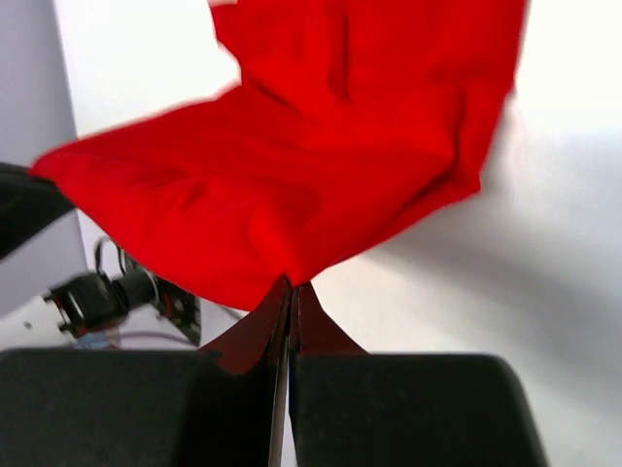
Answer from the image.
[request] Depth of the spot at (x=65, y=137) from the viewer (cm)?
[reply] 71.3
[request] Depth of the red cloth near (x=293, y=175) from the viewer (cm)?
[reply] 26.3
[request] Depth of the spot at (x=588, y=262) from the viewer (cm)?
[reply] 23.1
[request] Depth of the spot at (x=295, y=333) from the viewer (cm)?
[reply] 8.8
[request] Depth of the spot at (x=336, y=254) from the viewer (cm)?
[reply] 17.4
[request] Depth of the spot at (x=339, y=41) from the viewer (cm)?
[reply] 27.1
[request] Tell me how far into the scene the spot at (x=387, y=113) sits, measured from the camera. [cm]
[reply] 25.9
